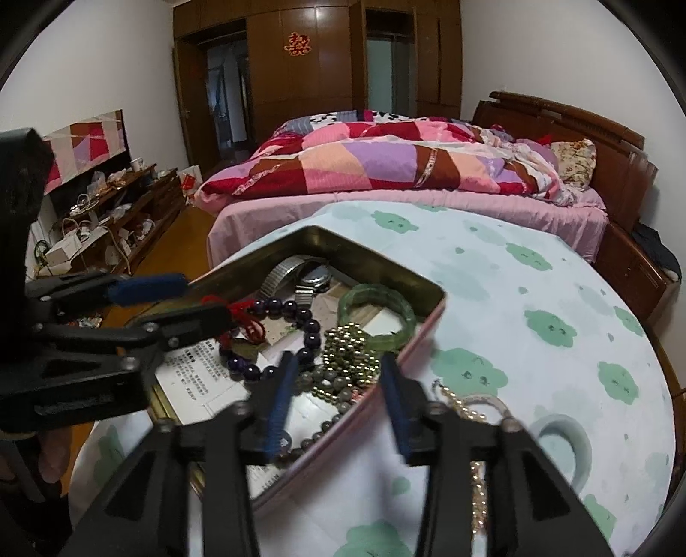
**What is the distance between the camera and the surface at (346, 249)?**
Close to 23.7cm.

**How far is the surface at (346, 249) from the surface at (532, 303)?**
Around 20.5cm.

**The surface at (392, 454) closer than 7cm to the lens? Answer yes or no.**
no

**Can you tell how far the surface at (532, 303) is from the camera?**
Its depth is about 22.0cm.

